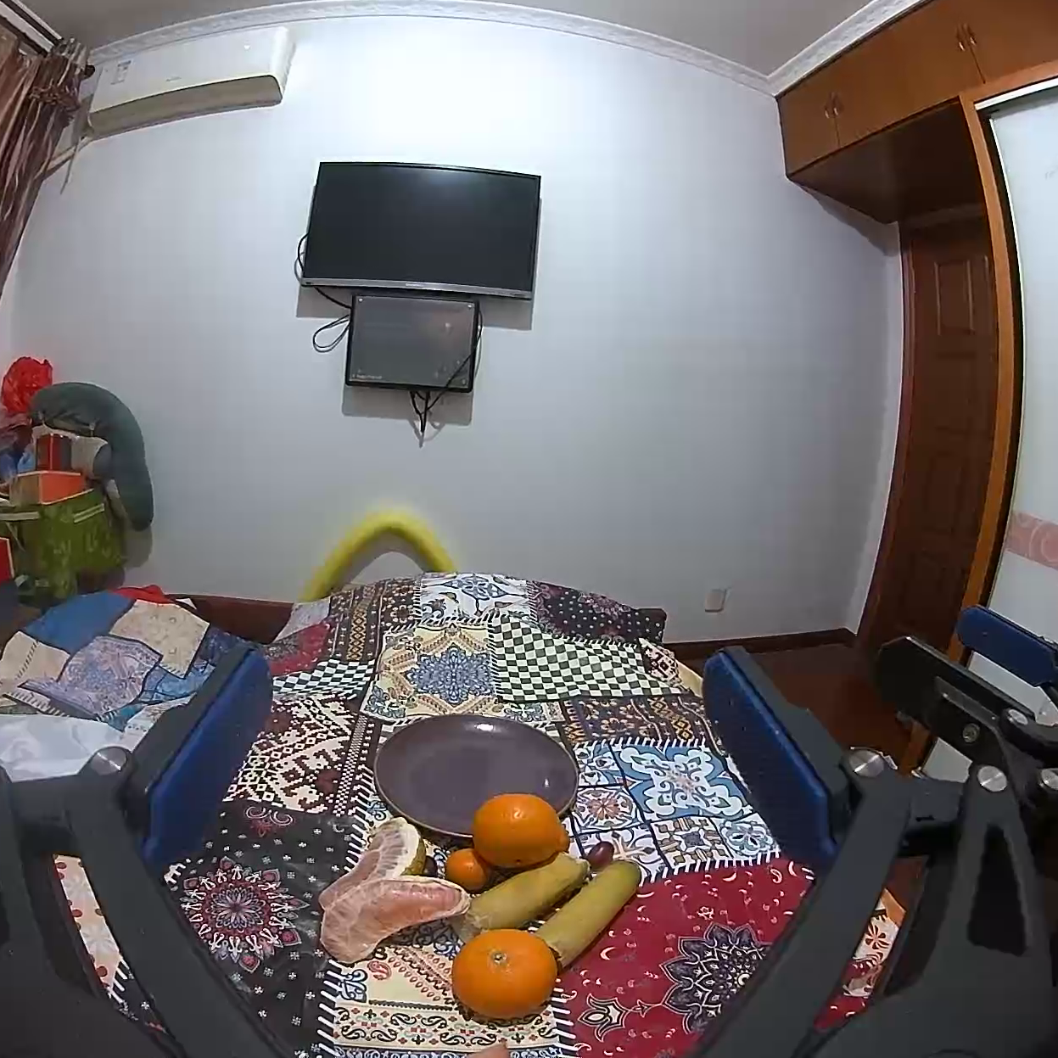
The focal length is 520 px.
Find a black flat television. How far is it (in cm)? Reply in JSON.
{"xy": [421, 232], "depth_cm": 144.6}
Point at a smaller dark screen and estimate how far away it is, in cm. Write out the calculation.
Position in the image: (412, 355)
Edges: (348, 339), (473, 345)
Span in pixels = √((473 − 348)² + (345 − 339)²) = 125 px
Real span ≈ 38.2 cm
Depth = focal length × real span / span in pixels = 520 × 38.2 / 125 = 158.9 cm
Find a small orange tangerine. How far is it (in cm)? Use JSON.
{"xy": [467, 870], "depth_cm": 31.8}
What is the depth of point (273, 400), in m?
1.560
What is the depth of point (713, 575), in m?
1.884
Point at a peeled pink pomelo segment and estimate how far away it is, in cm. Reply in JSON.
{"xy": [387, 902], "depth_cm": 25.9}
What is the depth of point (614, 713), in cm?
60.3
